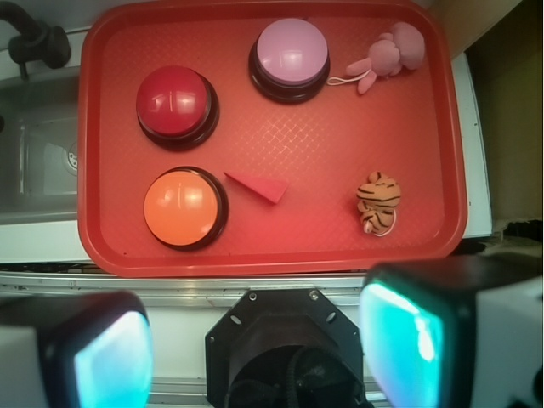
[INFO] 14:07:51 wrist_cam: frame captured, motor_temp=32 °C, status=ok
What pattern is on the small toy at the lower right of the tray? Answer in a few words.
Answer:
Dark stripes
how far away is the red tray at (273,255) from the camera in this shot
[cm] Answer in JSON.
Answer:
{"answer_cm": 29.6}
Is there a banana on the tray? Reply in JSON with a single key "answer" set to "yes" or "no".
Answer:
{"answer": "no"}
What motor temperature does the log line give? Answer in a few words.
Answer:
32 °C
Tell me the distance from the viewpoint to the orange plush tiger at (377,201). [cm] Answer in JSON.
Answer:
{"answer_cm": 25.9}
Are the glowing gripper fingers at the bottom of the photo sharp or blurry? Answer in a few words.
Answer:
Blurry
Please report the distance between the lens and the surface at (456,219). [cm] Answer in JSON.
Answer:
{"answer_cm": 28.5}
